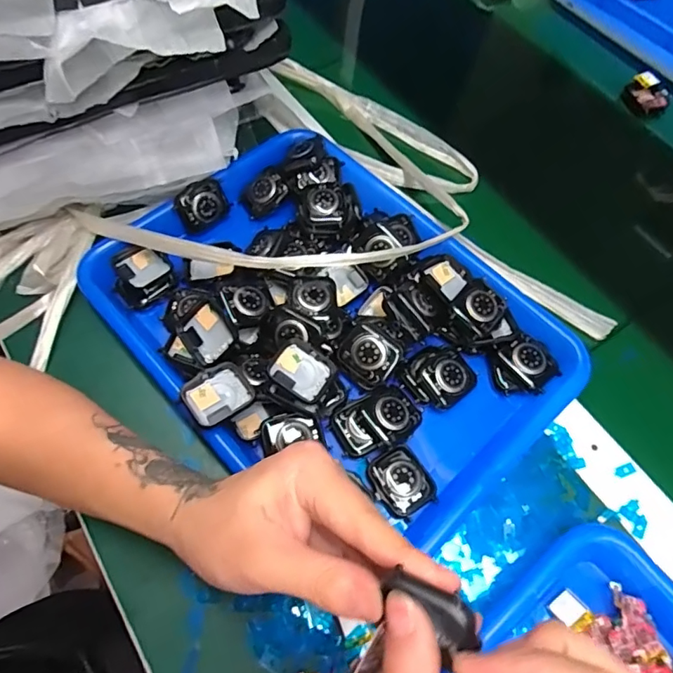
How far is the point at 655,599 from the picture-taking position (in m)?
0.304

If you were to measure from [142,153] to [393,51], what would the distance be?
0.940 m

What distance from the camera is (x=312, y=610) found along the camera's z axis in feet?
1.008

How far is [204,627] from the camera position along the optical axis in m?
0.301

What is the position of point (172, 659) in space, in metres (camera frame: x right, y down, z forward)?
(-0.098, 0.193, 0.293)

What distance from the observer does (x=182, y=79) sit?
0.351m

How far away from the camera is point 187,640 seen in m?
0.297

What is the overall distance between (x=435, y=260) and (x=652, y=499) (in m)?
0.231

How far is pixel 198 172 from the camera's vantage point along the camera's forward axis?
15.89 inches

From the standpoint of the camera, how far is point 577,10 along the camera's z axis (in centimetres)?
62.4

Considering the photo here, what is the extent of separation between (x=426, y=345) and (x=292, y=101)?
13.10 inches

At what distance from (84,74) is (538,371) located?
14.13 inches

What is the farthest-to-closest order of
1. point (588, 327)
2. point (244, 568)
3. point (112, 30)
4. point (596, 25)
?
1. point (596, 25)
2. point (588, 327)
3. point (112, 30)
4. point (244, 568)

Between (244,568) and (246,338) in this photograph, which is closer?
(244,568)

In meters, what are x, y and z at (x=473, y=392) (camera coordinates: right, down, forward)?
(0.105, 0.043, 0.380)

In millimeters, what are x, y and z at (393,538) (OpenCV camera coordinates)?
(23, 80, 196)

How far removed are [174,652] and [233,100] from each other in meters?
0.387

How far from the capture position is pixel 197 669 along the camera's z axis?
0.955 ft

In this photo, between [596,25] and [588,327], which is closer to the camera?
[588,327]

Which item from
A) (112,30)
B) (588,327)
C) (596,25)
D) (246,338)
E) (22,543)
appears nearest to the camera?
(112,30)

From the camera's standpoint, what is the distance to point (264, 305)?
14.77 inches

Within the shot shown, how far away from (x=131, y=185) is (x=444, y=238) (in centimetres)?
25.2

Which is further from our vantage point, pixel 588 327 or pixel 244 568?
pixel 588 327
